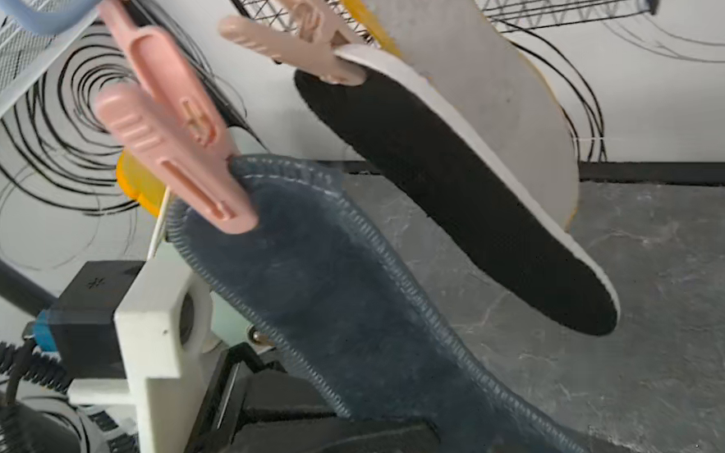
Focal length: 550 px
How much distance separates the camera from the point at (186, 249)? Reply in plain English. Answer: The point at (186, 249) sits about 0.175 meters away.
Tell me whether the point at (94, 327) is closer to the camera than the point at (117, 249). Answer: Yes.
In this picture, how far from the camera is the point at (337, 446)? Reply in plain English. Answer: Roughly 0.219 meters.
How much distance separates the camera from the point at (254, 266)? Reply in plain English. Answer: I'd estimate 0.179 meters.
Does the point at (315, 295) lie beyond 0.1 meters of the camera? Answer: Yes.
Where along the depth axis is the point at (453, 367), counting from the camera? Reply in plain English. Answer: About 0.206 meters from the camera.
